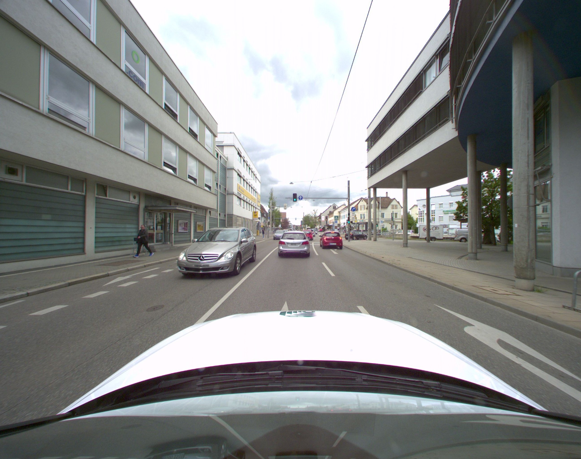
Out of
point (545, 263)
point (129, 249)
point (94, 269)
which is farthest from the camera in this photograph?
point (129, 249)

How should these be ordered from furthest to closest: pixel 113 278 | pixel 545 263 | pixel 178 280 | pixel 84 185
pixel 84 185, pixel 545 263, pixel 113 278, pixel 178 280

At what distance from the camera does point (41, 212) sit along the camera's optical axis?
27.1 ft

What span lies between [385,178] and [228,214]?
67.9 ft

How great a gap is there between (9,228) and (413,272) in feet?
46.1

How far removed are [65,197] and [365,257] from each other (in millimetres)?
14348

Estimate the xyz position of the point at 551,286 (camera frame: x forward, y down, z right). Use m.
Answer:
(6.36, 1.70, 7.53)

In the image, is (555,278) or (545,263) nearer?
(555,278)

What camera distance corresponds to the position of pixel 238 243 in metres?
8.23

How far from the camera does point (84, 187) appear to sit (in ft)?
32.4

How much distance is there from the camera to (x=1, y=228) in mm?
7078

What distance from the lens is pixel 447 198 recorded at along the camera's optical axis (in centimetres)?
5471

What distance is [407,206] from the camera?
64.5 feet

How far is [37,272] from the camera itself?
7.27 metres

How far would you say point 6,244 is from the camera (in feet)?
23.8

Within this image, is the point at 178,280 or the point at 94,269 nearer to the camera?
the point at 178,280

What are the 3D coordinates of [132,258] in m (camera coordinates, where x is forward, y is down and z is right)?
(11.00, 1.51, -8.19)

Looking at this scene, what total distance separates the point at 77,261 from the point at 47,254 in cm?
116

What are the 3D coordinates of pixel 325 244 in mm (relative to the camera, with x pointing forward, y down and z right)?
(17654, 1287, 2498)

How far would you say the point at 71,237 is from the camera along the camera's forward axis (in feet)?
30.9

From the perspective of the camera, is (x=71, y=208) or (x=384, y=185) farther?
(x=384, y=185)

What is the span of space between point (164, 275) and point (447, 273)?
10111mm

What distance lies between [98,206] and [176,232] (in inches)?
284
